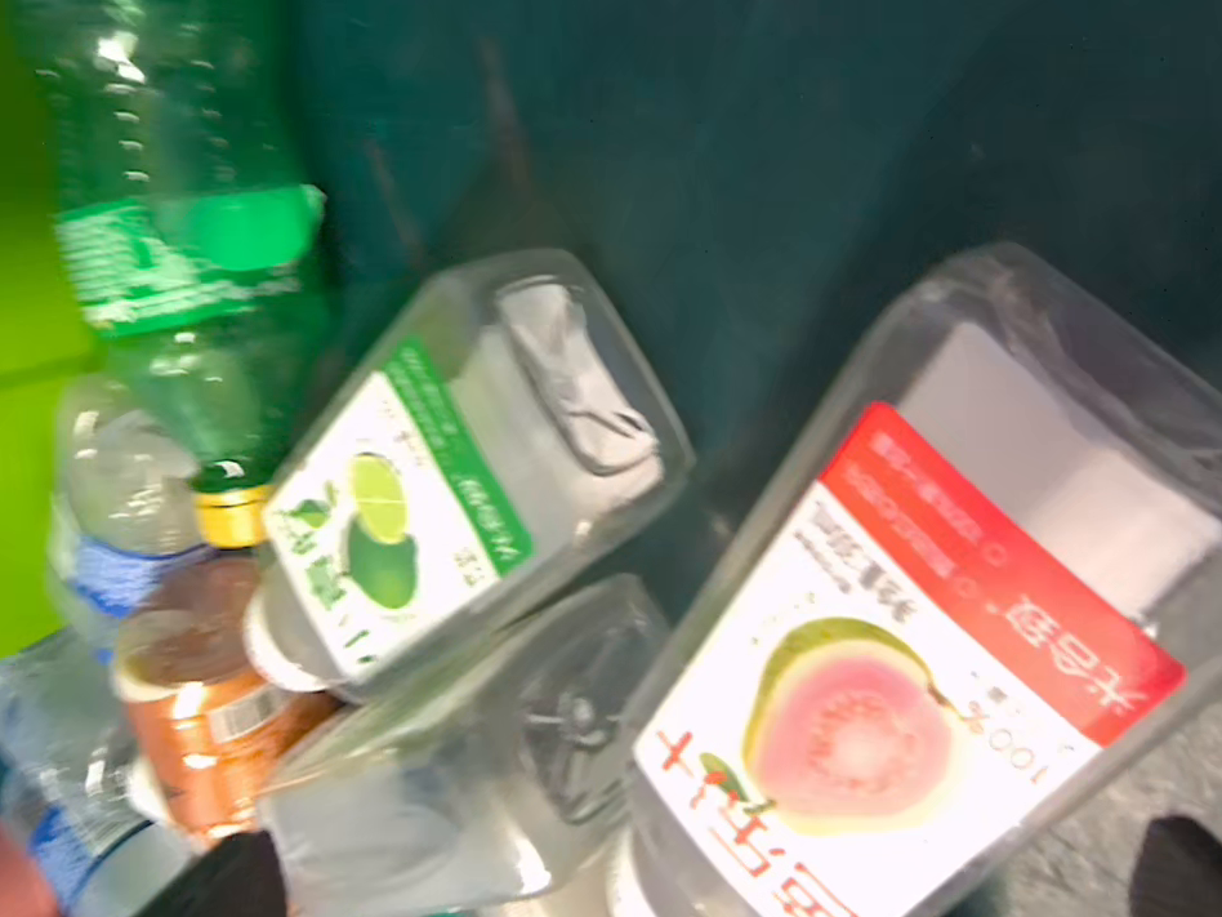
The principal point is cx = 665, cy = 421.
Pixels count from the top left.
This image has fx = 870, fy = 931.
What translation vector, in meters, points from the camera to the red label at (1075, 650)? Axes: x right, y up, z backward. (0.053, -0.033, -0.115)
